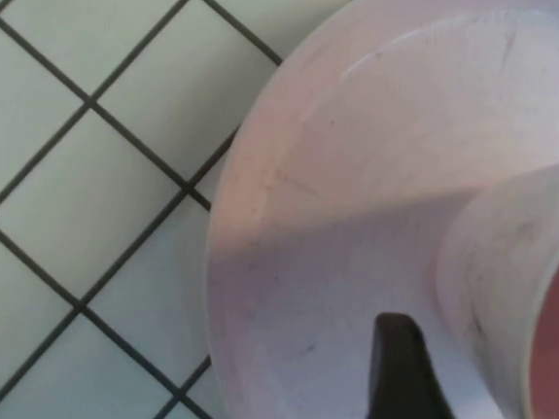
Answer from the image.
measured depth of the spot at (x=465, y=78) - 20.4 centimetres
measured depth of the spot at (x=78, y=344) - 21.6 centimetres
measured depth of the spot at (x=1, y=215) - 22.0 centimetres
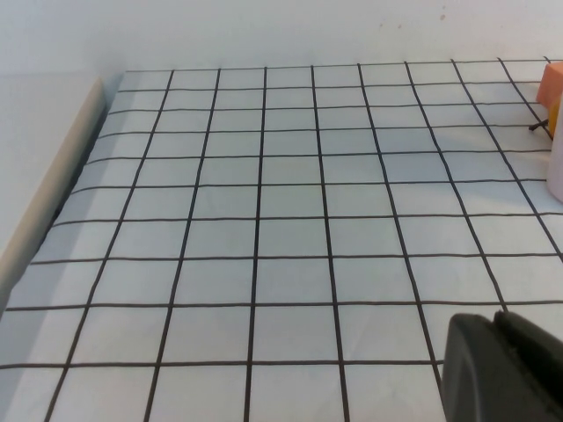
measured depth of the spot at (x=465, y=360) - 9.8 centimetres
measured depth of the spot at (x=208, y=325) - 32.0 centimetres
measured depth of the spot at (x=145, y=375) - 29.4 centimetres
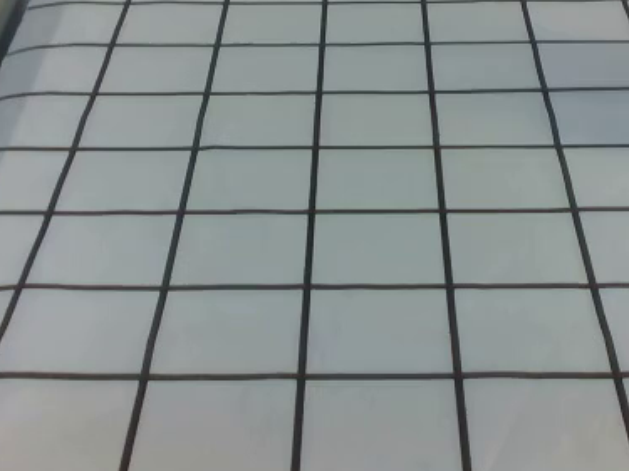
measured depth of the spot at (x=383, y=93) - 45.7 centimetres
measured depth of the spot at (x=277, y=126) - 44.0 centimetres
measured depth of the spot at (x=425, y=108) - 44.6 centimetres
